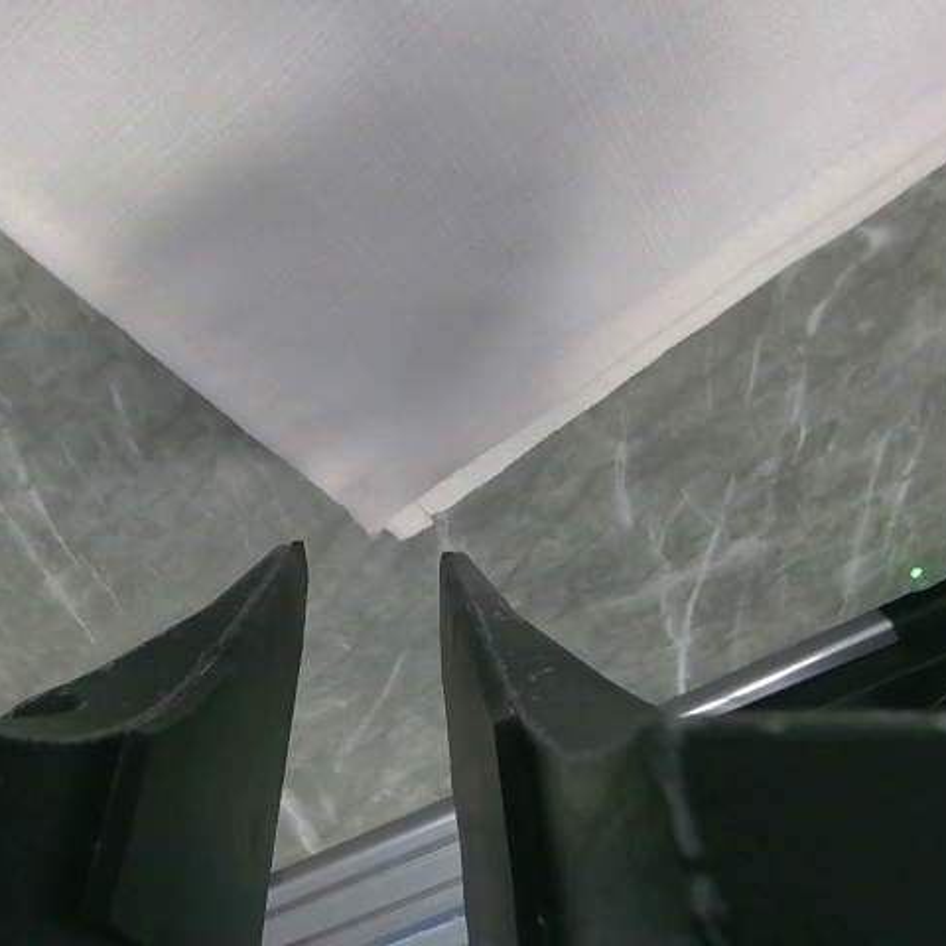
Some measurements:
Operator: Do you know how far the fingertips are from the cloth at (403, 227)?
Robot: It's 6.5 centimetres.
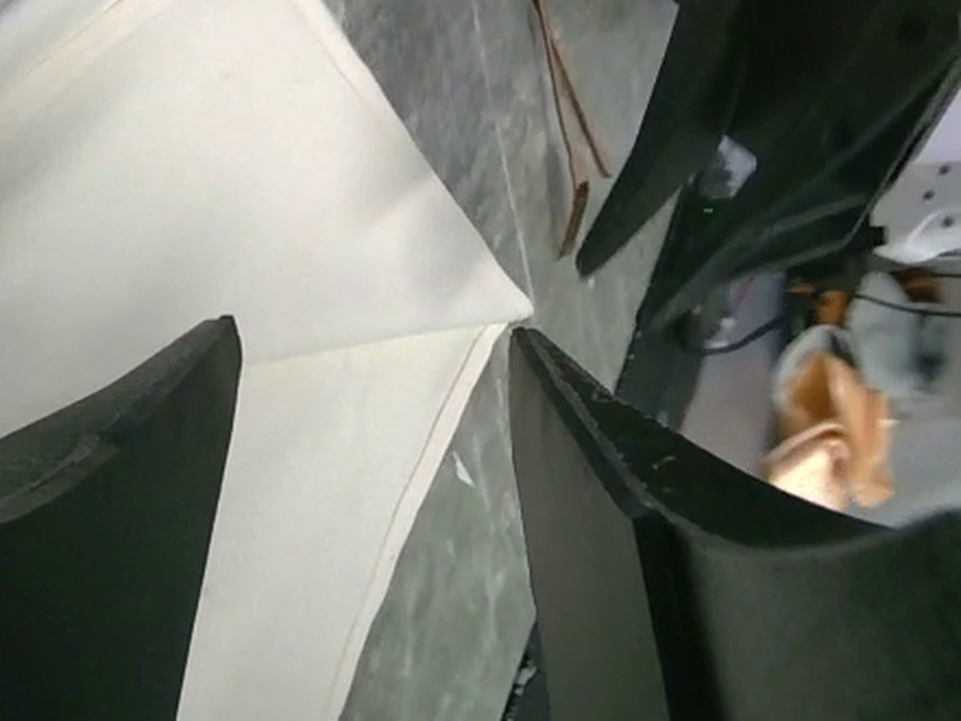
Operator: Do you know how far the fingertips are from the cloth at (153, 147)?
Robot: It's 13.3 centimetres.
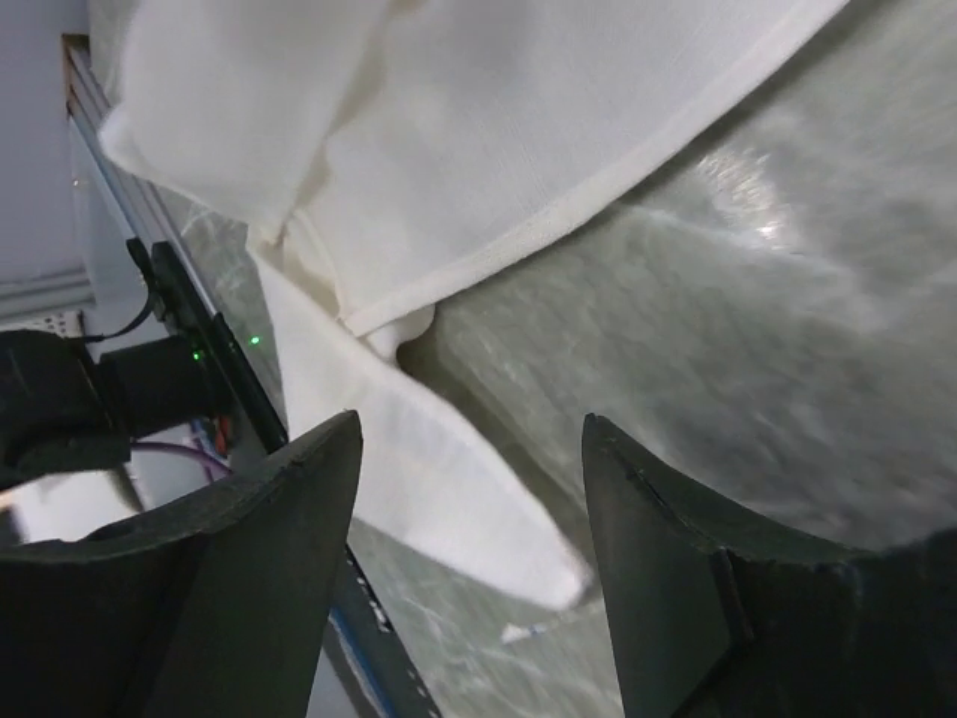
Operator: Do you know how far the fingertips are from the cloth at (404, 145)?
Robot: It's 10.1 centimetres.
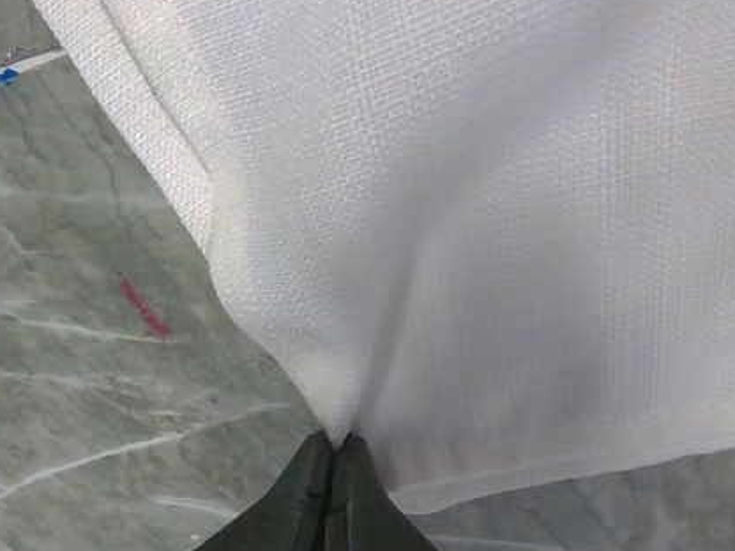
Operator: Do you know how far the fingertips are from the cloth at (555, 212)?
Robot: It's 6.7 centimetres.
